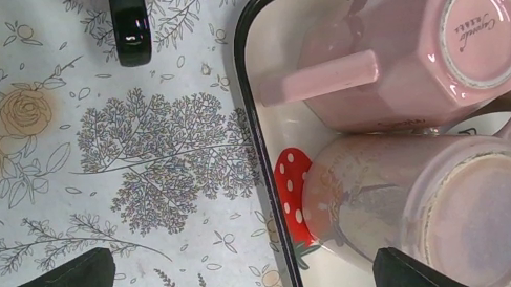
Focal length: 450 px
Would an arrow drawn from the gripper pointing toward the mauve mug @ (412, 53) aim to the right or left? Right
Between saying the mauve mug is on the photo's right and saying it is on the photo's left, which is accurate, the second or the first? The first
